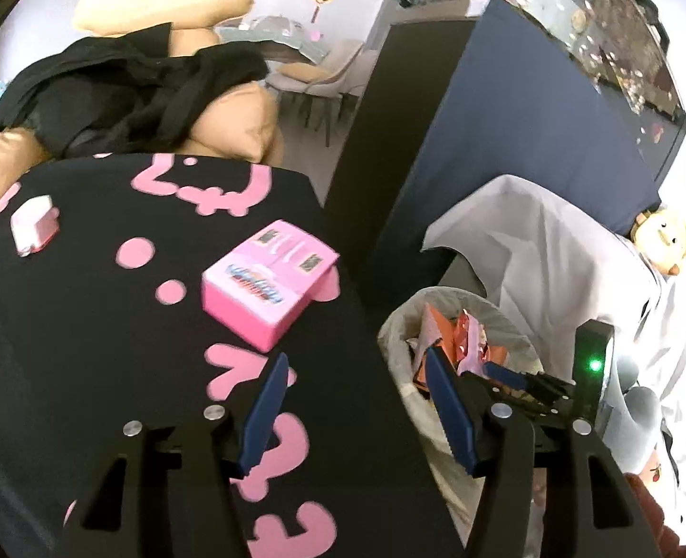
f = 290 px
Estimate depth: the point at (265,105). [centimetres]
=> about 44.1 cm
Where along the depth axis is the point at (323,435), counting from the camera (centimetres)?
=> about 19.5 cm
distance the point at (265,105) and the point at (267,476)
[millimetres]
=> about 530 mm
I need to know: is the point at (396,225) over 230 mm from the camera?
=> yes
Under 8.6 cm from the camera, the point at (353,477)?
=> no
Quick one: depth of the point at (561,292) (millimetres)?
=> about 310 mm
